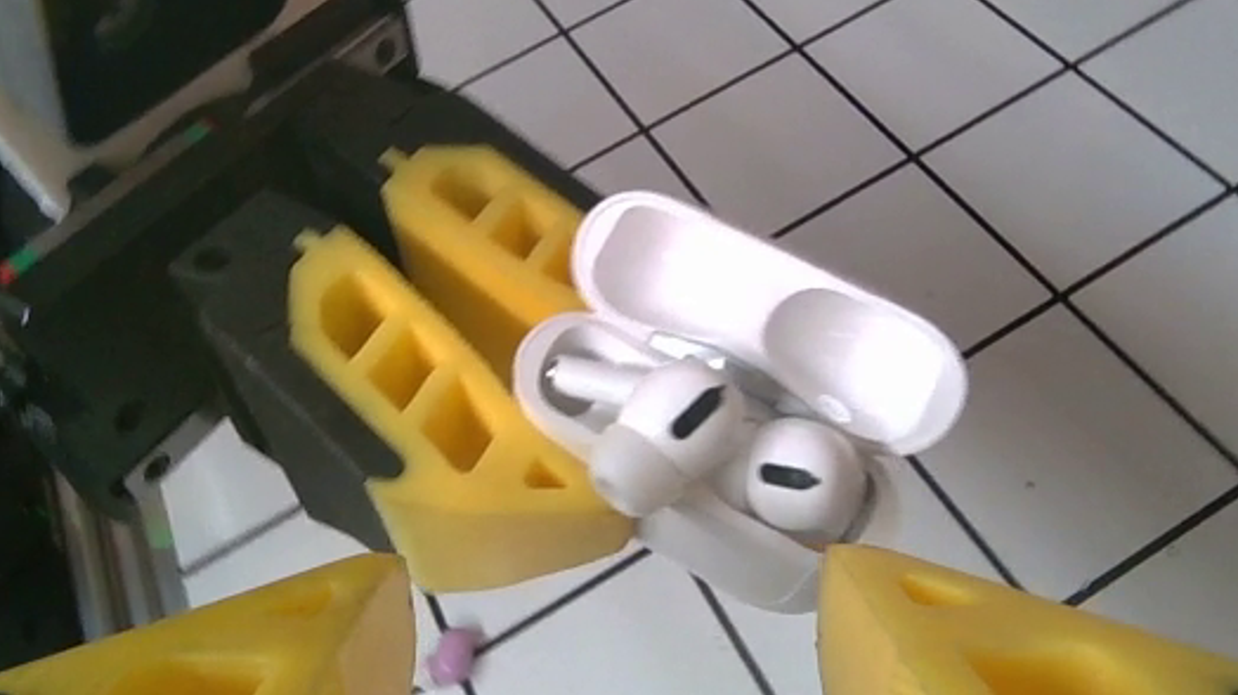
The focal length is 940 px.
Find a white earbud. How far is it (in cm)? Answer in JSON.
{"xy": [809, 481], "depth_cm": 12.3}
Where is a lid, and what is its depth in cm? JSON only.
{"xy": [660, 268], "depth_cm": 14.1}
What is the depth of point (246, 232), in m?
0.142
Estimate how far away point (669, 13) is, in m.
0.560
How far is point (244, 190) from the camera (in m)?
0.153
